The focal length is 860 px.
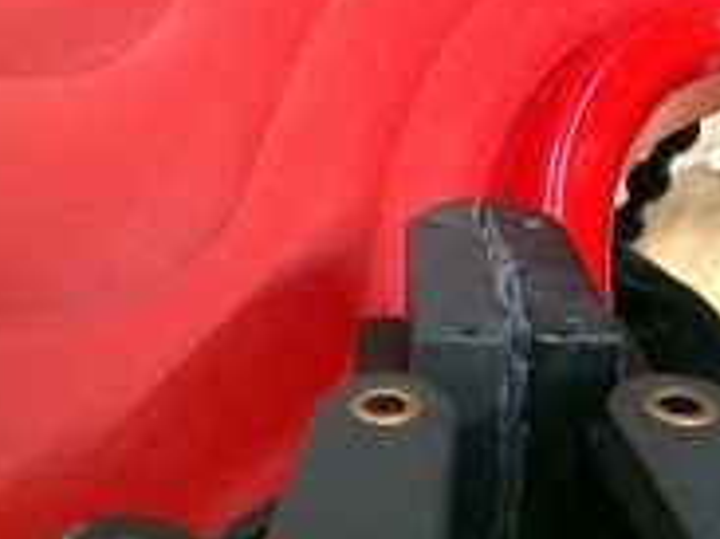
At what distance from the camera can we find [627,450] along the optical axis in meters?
0.070

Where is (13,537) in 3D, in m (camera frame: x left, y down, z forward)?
(0.048, 0.037, 0.120)

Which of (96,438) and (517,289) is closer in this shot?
(517,289)

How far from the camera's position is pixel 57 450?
0.122 meters

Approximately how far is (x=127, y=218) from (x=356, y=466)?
7.3 cm

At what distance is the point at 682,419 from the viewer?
72 millimetres

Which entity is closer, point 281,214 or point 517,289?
point 517,289

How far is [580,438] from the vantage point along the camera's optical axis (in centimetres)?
8.2

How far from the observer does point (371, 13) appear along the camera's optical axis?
14.4 cm

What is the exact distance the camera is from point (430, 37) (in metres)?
0.147

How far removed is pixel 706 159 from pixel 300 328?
42.7 cm

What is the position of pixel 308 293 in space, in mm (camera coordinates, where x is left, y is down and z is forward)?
(7, 3, 127)

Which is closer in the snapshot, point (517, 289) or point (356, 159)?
point (517, 289)

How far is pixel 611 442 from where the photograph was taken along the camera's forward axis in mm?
74

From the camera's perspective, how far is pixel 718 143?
480mm

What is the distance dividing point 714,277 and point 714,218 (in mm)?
44

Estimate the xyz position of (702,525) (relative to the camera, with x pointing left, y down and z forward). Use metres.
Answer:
(-0.024, 0.018, 0.059)

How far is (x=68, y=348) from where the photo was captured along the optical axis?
0.124m

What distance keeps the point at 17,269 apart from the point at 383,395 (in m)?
0.069

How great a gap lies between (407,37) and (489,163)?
27mm

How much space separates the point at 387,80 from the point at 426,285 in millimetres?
63
